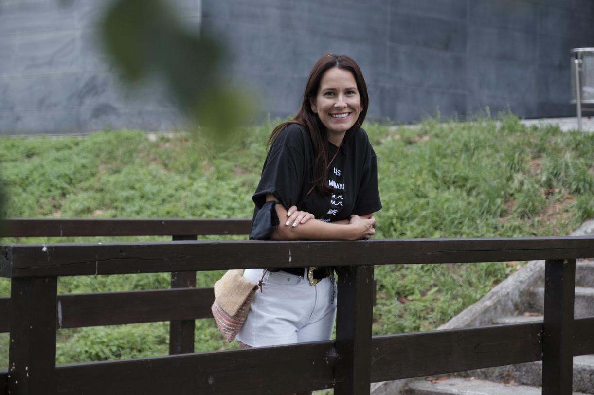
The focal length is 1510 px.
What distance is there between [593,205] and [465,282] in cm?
178

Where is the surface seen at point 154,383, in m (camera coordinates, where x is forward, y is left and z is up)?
(4.20, 0.39, -0.52)

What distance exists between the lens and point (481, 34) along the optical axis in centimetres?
421

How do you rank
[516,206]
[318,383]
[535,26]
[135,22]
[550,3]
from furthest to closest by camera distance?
[516,206] > [318,383] > [535,26] > [550,3] > [135,22]

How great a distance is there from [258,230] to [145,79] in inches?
146

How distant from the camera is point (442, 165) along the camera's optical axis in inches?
588

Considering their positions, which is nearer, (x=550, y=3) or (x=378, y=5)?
(x=550, y=3)

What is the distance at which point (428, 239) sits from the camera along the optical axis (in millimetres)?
5481

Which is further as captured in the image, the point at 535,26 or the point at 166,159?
the point at 166,159

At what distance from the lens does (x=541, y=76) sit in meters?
16.8

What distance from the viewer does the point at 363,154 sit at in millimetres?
5426

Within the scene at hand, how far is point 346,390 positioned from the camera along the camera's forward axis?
5.02m

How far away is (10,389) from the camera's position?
3695mm

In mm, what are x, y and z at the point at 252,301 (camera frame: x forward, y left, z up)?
(5153, 153, -356)

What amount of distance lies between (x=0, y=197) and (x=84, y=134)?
616 millimetres

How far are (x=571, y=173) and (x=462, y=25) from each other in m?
9.81

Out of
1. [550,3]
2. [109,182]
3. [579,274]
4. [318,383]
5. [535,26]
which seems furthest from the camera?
[109,182]

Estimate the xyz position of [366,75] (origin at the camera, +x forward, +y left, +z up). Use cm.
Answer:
(2341, -107, 190)

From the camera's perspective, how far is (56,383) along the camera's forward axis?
3.78 metres

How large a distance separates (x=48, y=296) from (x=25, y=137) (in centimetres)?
189

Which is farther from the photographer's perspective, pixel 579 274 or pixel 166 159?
pixel 166 159

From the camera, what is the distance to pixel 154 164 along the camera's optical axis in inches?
684

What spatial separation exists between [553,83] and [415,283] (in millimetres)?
12834
